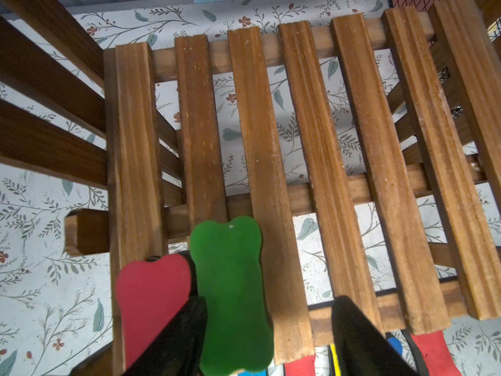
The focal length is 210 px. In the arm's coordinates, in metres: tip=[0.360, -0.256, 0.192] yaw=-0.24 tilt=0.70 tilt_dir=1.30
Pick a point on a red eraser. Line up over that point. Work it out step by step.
Red eraser: pixel (154, 293)
Spot straight below the gripper: (265, 301)
Offset right in the image ≈ -0.055 m
Offset up in the image ≈ 0.004 m
Image right, in the arm's axes = (cos(yaw), sin(yaw)) = (cos(-0.24), sin(-0.24)) = (0.971, -0.238)
Image up, in the arm's axes = (-sin(yaw), cos(yaw)) = (0.238, 0.971)
Move = offset right * image right + offset up * image up = -0.055 * (0.971, -0.238) + 0.004 * (0.238, 0.971) = (-0.052, 0.017) m
Target = tip + move = (0.360, -0.256) + (-0.052, 0.017) = (0.308, -0.239) m
Distance to move = sqrt((-0.052)^2 + 0.017^2) = 0.055 m
Already lined up (within 0.02 m)? 0.055 >= 0.02, so no
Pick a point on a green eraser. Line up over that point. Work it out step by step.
Green eraser: pixel (230, 293)
Spot straight below the gripper: (265, 301)
Offset right in the image ≈ -0.016 m
Offset up in the image ≈ 0.004 m
Image right, in the arm's axes = (cos(yaw), sin(yaw)) = (cos(-0.24), sin(-0.24)) = (0.971, -0.238)
Image up, in the arm's axes = (-sin(yaw), cos(yaw)) = (0.238, 0.971)
Move = offset right * image right + offset up * image up = -0.016 * (0.971, -0.238) + 0.004 * (0.238, 0.971) = (-0.015, 0.008) m
Target = tip + move = (0.360, -0.256) + (-0.015, 0.008) = (0.345, -0.248) m
Distance to move = sqrt((-0.015)^2 + 0.008^2) = 0.017 m
Already lined up (within 0.02 m)? 0.017 < 0.02, so yes
